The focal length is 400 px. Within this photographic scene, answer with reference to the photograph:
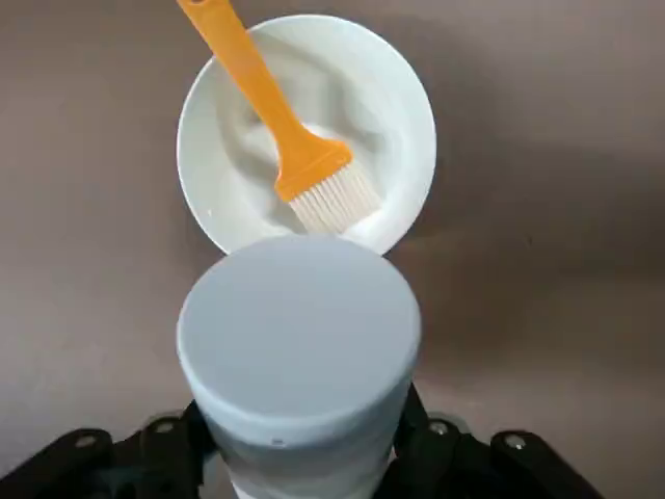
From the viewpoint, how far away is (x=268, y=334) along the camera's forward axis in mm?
91

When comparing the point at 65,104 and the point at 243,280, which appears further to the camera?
the point at 65,104

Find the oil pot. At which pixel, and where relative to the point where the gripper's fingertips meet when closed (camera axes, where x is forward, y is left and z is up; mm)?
(299, 359), offset (-69, -1, 28)

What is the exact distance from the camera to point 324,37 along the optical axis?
182mm

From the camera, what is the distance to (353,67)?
0.187 m

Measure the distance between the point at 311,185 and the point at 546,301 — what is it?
0.476ft

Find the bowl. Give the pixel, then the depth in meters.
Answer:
(358, 99), 0.196 meters

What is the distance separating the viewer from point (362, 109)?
0.199 metres

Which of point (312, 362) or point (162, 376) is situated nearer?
point (312, 362)

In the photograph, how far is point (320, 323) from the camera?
0.305ft

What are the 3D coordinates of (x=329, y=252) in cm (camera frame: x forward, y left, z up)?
(10.9, 0.1, 0.1)

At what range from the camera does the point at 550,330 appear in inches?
8.87

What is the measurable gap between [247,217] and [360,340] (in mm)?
142

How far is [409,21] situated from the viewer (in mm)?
216

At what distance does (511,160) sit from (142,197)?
0.693 ft

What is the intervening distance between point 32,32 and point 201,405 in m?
0.262

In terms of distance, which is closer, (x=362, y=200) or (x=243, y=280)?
(x=243, y=280)

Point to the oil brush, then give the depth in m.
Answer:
[275,125], 0.193 m

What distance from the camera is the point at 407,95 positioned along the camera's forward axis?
0.179 metres

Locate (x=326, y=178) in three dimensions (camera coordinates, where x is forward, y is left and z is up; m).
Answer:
(0.207, 0.004, 0.040)
